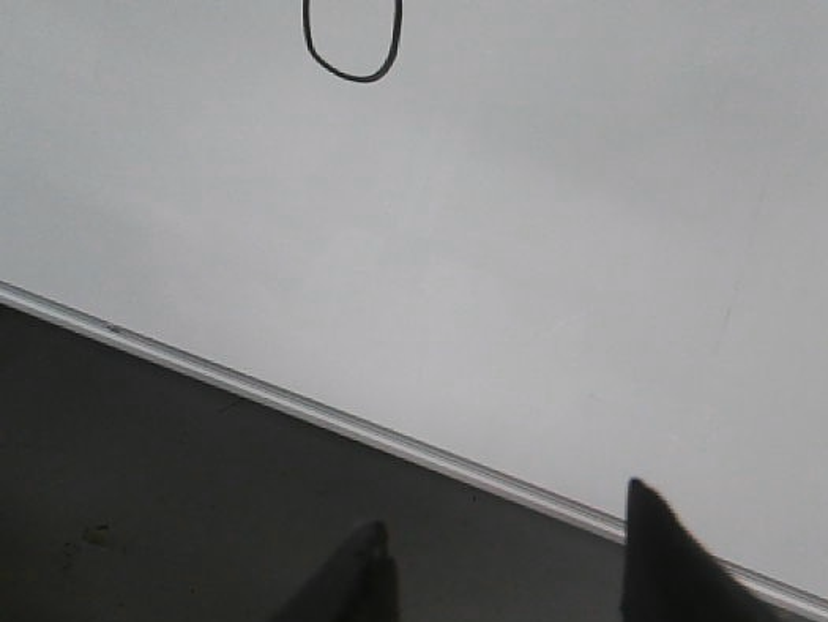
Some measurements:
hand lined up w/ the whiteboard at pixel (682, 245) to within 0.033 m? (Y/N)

N

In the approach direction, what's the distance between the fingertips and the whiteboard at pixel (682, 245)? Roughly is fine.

26 cm

